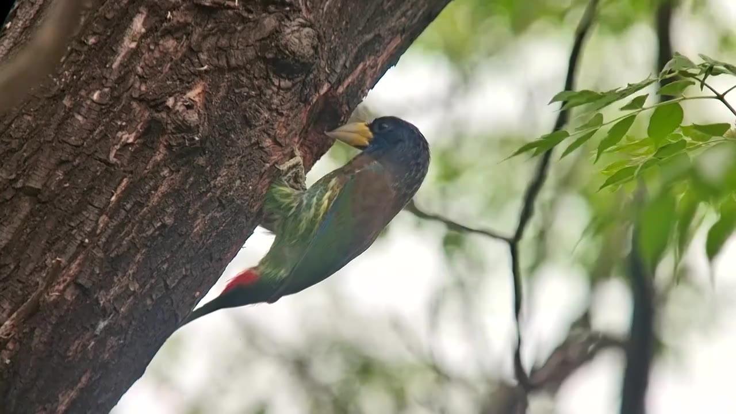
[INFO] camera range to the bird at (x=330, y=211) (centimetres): 94.3
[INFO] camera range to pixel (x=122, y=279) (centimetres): 75.5
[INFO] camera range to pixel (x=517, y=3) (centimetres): 113.4
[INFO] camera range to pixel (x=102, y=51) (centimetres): 74.1
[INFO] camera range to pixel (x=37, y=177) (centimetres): 72.7
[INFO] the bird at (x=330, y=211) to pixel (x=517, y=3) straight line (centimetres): 35.3
